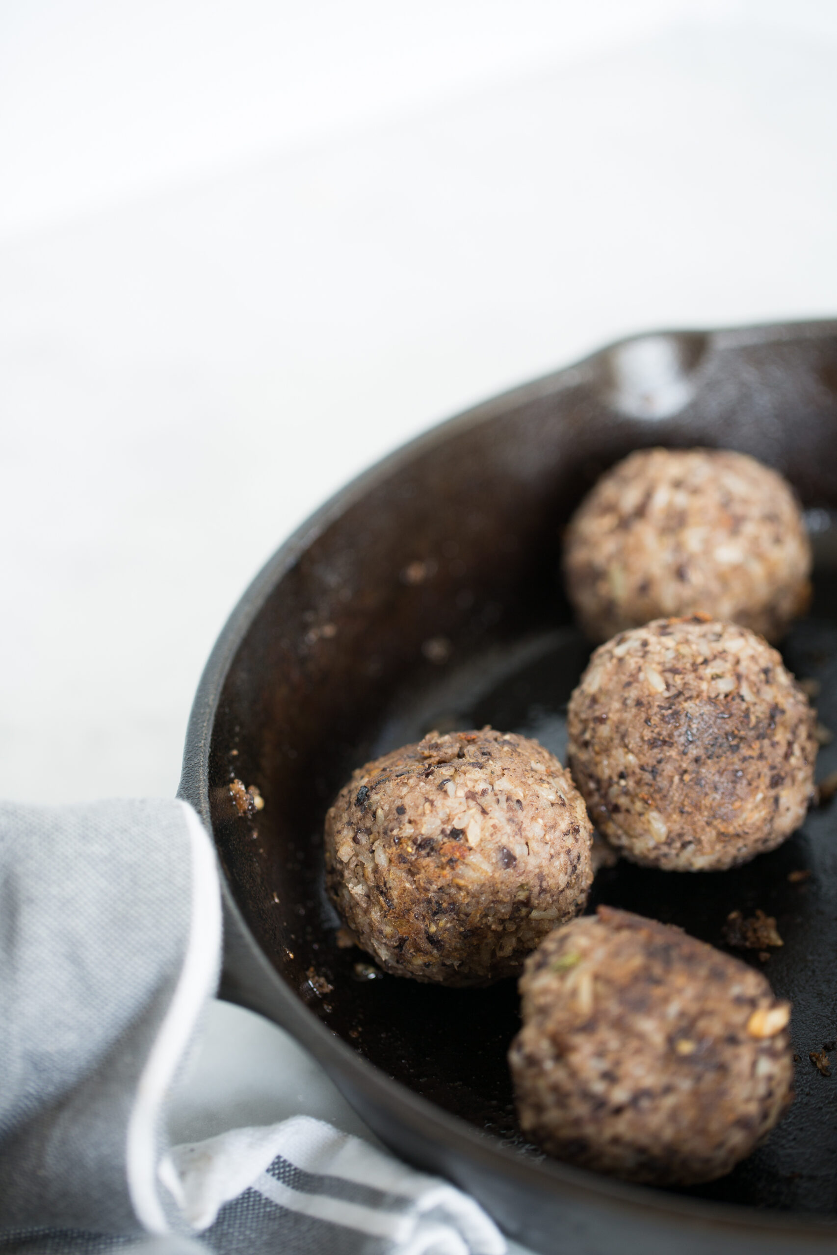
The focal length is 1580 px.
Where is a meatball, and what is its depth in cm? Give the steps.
Location: (647, 1052)
Edges: (522, 979), (773, 1125)
Size in the image = √((773 - 522)² + (1125 - 979)²) = 290 px
Real size ≈ 4.4 cm
Depth = focal length × real size / size in the image = 1580 × 4.4 / 290 = 24.0 cm
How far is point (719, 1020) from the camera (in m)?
0.24
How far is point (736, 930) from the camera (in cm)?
30.4
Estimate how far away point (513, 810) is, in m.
0.27
